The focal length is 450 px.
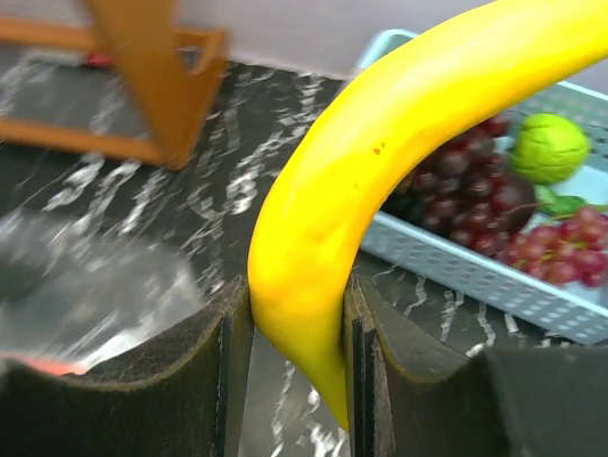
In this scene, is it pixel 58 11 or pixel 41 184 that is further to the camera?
pixel 41 184

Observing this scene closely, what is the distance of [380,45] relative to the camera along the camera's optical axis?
43.1 centimetres

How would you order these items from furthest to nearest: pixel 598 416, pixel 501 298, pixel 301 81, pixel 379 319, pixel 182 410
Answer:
pixel 301 81 → pixel 501 298 → pixel 379 319 → pixel 182 410 → pixel 598 416

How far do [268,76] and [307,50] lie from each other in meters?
0.055

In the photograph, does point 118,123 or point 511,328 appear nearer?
point 511,328

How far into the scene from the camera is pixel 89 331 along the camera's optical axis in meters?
0.396

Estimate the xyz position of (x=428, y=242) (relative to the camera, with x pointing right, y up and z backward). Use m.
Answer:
(0.094, -0.010, -0.333)

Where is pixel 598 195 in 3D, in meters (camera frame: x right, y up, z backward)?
(0.296, 0.033, -0.434)

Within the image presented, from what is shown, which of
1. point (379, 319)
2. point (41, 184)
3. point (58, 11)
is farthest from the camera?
point (41, 184)

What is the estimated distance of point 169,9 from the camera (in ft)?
1.260

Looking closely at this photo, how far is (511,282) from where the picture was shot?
1.082 feet

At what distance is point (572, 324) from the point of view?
0.342 m

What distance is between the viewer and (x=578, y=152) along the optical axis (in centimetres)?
39.0

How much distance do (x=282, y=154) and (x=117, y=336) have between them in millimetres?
237

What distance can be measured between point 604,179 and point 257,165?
1.171ft

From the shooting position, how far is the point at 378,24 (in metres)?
0.464

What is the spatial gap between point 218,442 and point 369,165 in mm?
76

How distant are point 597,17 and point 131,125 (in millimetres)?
474

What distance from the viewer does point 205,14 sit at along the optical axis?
1.702ft

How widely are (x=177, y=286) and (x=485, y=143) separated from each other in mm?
288

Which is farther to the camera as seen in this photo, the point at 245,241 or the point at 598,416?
the point at 245,241

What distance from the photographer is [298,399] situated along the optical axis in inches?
14.27

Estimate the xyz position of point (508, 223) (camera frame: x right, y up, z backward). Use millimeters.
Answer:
(164, 4, -351)
